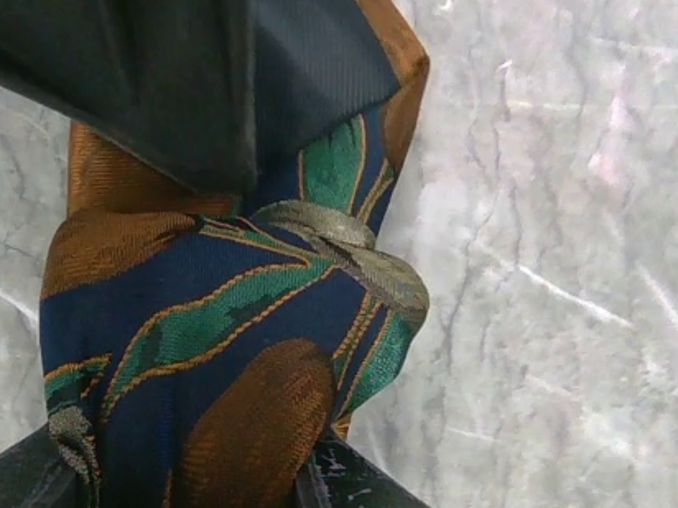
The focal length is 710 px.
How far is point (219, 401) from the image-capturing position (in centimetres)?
10.7

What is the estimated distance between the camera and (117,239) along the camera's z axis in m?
0.11

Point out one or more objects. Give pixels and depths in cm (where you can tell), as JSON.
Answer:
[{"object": "marbled worktop", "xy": [659, 158], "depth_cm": 19.6}, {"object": "tie", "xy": [198, 339]}]

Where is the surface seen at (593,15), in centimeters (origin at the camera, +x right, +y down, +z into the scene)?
(6.5, -6.2, 20.1)

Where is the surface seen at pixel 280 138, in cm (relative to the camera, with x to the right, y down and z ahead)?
(-1.3, -2.4, 15.2)

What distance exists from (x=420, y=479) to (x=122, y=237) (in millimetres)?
95

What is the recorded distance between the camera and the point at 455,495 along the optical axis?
16.8cm

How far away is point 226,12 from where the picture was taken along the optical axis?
0.11m

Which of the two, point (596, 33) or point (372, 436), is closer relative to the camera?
point (372, 436)

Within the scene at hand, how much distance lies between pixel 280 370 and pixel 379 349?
0.02m

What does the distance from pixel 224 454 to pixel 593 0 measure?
160 millimetres

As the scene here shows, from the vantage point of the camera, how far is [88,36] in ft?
0.39

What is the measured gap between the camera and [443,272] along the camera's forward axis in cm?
17.9

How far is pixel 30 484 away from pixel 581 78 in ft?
0.55

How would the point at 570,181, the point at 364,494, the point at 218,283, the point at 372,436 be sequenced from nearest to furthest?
the point at 364,494
the point at 218,283
the point at 372,436
the point at 570,181

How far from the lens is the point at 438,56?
0.623 ft

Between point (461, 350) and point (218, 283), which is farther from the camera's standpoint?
point (461, 350)

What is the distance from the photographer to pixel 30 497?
77mm
